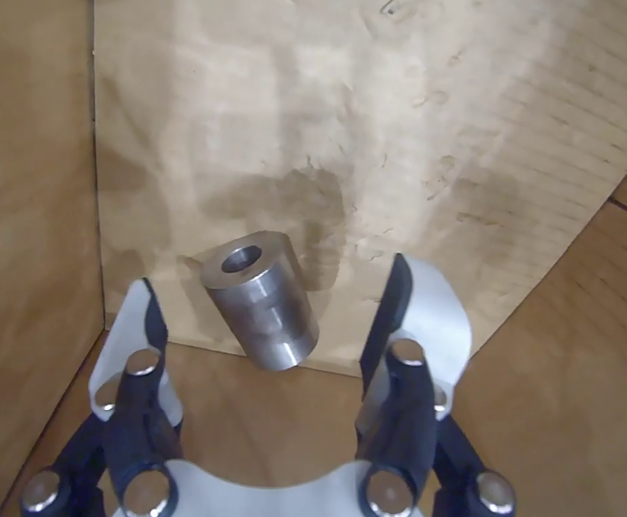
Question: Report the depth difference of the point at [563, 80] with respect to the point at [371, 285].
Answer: -5.6 centimetres.

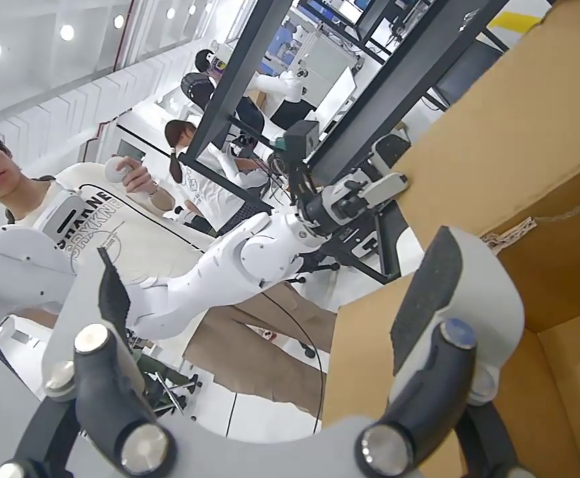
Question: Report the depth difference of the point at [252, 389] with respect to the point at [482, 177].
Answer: 69.6 centimetres.

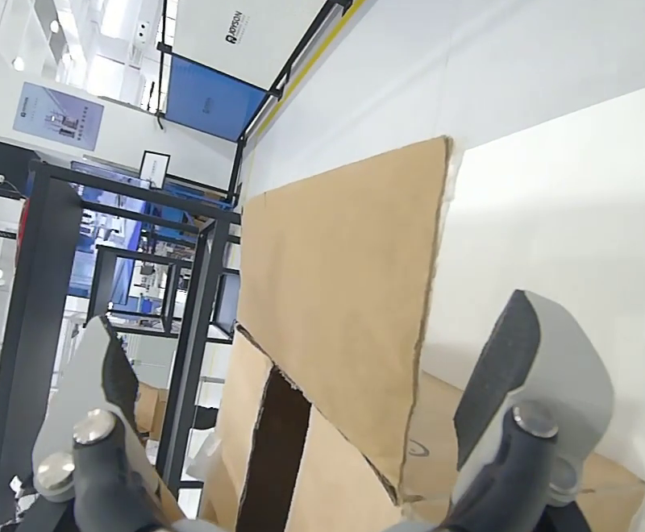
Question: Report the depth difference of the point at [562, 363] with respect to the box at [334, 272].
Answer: -12.0 centimetres.

